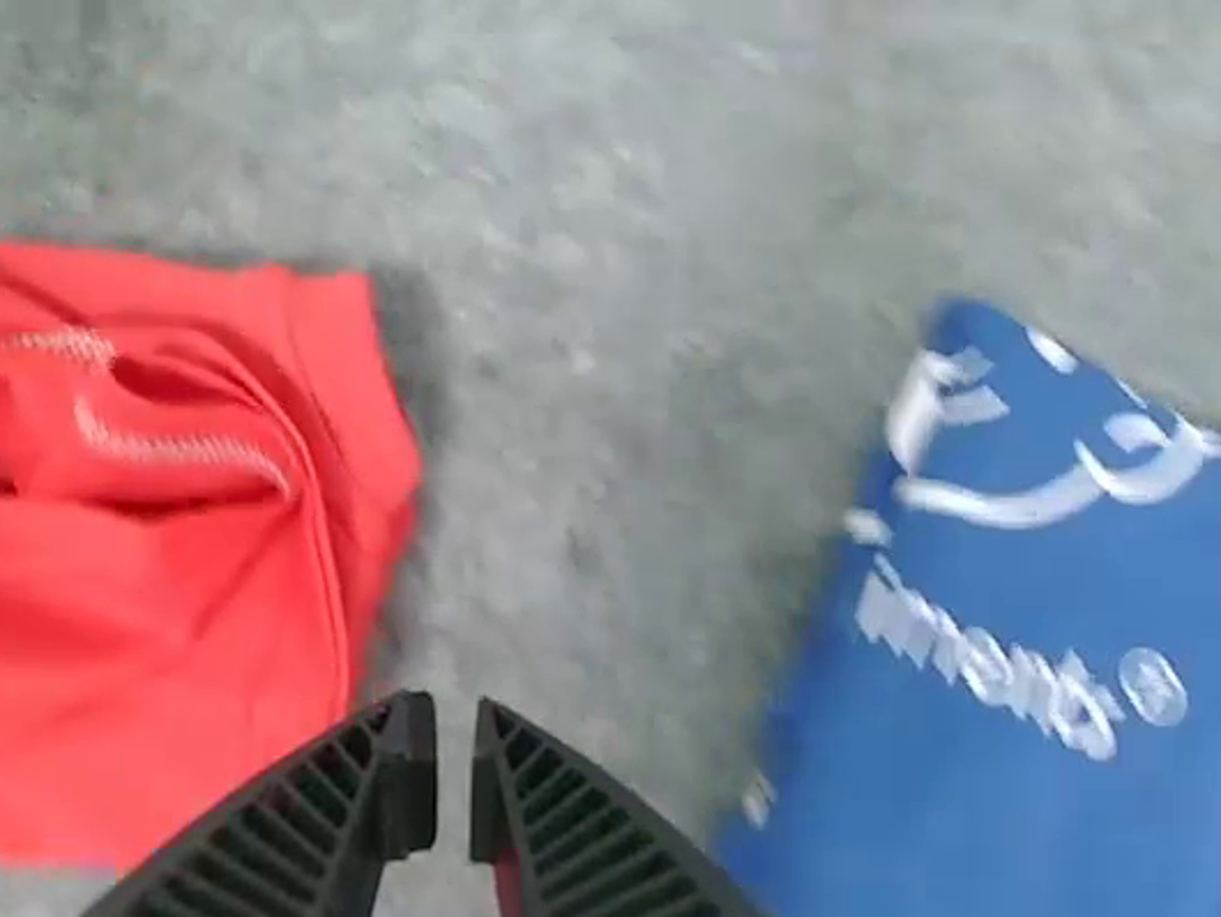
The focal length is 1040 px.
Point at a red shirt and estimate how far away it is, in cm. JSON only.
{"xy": [26, 600], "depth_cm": 21.2}
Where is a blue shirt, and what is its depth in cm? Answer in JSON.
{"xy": [1014, 763], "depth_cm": 24.6}
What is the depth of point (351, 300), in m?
0.231
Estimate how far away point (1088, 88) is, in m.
0.286
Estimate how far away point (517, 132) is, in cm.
26.4
